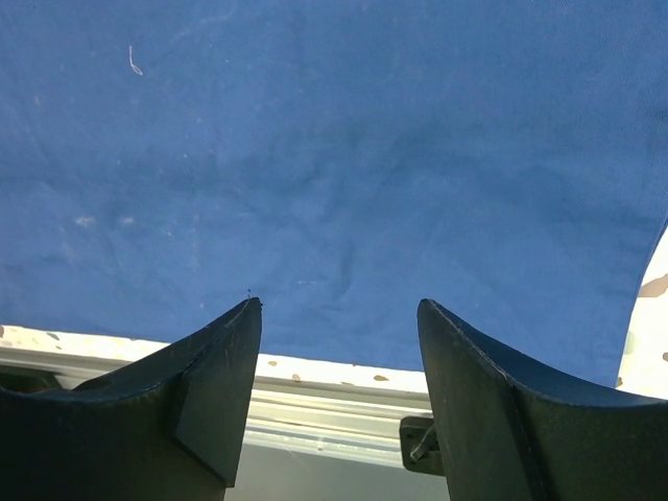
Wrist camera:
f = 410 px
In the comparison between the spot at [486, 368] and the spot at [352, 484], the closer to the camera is the spot at [486, 368].
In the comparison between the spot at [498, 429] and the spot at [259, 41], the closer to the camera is the spot at [498, 429].
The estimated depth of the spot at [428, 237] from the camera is 0.255 m.
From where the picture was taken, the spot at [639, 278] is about 0.237 m away.
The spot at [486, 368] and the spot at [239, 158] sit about 0.216 m from each other.
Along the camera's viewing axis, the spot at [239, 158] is 0.257 m out.
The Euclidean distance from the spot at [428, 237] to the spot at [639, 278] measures 0.124 m.
